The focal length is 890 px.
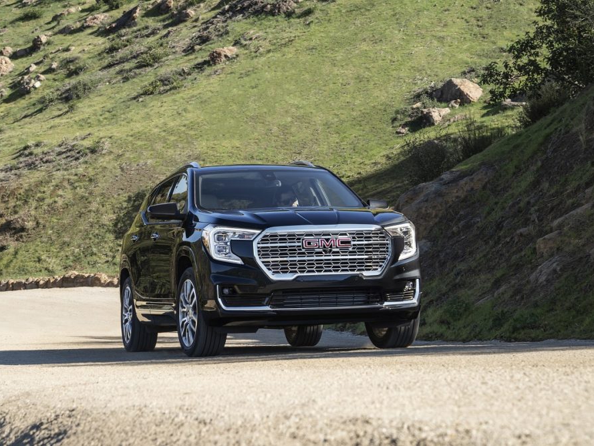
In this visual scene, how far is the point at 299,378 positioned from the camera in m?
6.32

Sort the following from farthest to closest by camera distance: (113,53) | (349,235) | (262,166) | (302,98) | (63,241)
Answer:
(113,53) > (302,98) > (63,241) > (262,166) > (349,235)

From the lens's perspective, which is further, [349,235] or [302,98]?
[302,98]

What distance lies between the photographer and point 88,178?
48.0 meters

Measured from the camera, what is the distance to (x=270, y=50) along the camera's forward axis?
60.5 meters

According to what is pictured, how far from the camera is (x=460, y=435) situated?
4003mm

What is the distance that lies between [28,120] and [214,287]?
192 feet

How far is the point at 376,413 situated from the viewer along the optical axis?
4.57 metres

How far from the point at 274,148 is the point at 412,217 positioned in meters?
28.7

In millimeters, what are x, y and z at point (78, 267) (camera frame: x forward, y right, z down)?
(40728, -10008, 2051)

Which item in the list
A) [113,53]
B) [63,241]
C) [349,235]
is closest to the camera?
[349,235]

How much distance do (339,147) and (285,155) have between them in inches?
111

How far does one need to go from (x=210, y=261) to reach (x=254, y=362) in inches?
43.2

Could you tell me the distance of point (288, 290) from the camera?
8687 mm

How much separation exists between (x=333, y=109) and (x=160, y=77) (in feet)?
53.0

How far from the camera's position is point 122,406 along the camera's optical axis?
553 cm

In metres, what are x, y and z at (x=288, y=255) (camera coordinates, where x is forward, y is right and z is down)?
(8.67, -0.08, 0.31)

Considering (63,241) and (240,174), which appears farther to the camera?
(63,241)

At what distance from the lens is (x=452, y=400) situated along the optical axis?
4.88 metres

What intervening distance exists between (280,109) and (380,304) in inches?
1710

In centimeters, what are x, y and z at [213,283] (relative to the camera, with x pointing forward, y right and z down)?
(863, -81, 58)

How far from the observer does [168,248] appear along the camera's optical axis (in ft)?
32.4

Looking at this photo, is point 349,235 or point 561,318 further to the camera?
point 561,318
